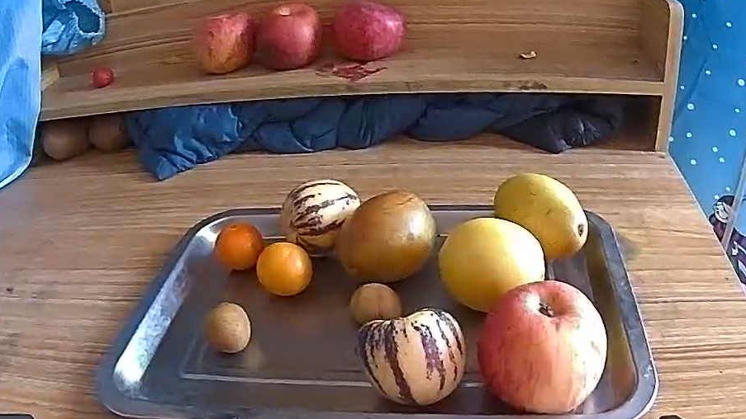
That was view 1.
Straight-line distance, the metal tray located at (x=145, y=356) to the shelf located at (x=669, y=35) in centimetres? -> 47.0 centimeters
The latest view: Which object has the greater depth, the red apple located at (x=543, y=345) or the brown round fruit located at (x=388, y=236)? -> the brown round fruit
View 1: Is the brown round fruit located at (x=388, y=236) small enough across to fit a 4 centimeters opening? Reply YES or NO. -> NO
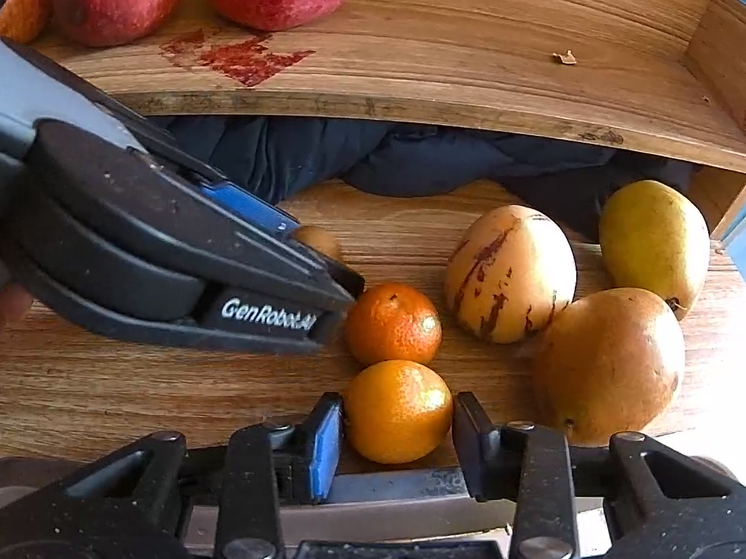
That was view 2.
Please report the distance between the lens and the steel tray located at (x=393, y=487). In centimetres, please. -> 14.5 centimeters
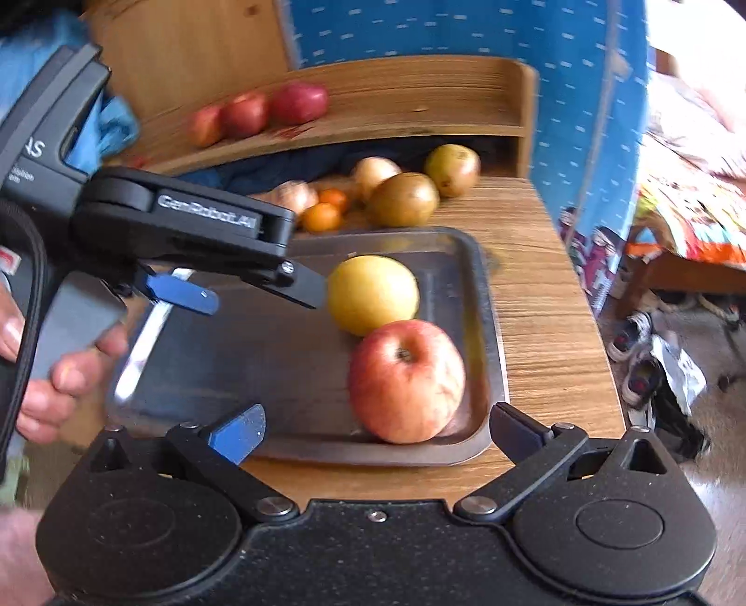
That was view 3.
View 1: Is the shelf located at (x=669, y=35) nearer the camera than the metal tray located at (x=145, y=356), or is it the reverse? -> the metal tray
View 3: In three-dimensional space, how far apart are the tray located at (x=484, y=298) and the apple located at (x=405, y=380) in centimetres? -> 10.8 centimeters
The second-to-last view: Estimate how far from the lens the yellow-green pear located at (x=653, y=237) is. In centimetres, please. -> 20.1 centimeters
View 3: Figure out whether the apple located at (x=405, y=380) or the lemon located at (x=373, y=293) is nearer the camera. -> the apple
